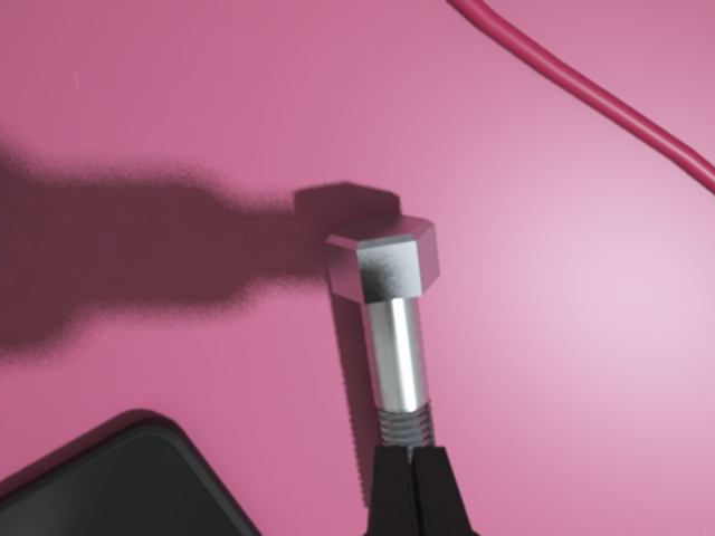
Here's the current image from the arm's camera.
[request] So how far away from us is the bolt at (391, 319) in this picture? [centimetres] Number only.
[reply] 17.5
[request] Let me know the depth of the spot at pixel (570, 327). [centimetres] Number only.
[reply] 20.3
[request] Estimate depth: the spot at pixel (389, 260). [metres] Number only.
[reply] 0.165
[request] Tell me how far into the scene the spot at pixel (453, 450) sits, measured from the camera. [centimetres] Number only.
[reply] 21.2
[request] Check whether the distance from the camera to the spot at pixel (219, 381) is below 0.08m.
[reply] Nope
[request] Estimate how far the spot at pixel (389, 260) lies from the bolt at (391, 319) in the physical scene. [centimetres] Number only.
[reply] 1.8
